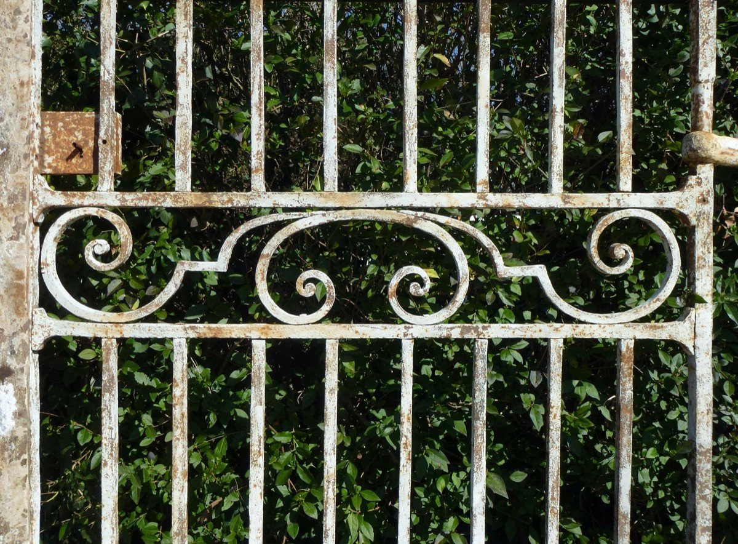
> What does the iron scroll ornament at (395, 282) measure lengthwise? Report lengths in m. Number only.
0.92
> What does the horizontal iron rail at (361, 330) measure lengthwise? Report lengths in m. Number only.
0.95
